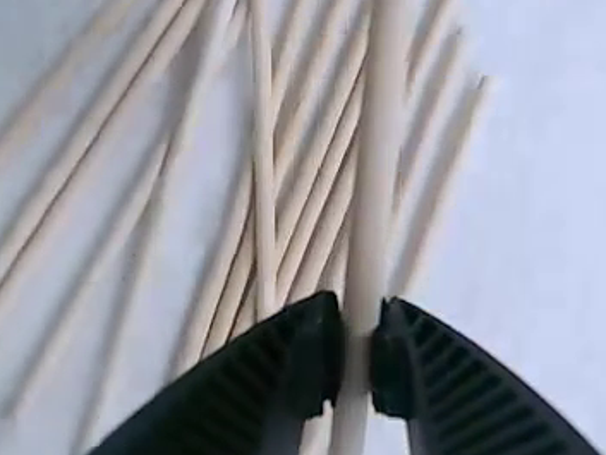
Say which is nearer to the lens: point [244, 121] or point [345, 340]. point [345, 340]
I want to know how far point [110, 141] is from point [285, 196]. about 5.7cm
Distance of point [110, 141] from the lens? about 24.5cm
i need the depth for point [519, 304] about 27.2cm
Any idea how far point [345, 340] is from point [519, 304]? about 15.2cm
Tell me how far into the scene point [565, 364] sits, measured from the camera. about 27.6cm
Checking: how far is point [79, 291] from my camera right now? about 24.5cm
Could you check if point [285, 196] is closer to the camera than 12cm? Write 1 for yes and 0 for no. 0
